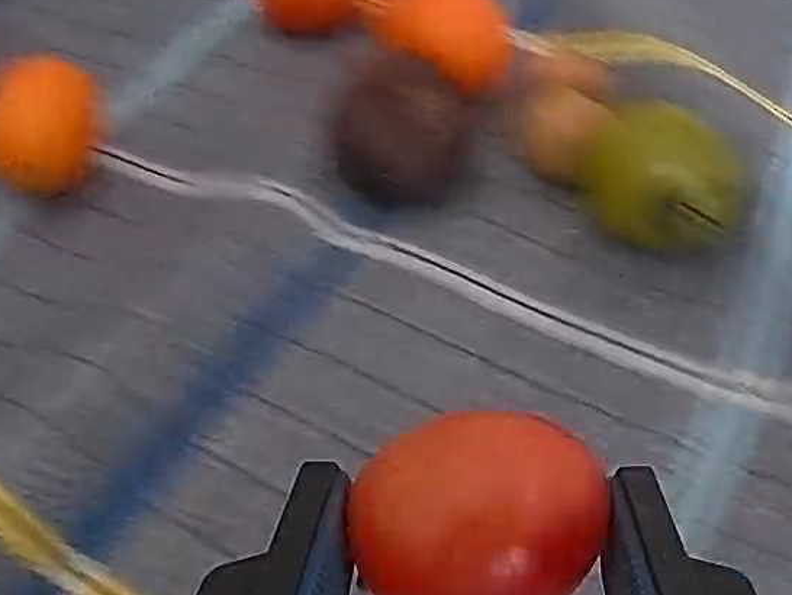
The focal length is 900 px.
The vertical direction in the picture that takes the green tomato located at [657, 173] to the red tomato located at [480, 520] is down.
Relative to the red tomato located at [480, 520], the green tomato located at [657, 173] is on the right in the image.
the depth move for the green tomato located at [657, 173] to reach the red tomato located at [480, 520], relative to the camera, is closer
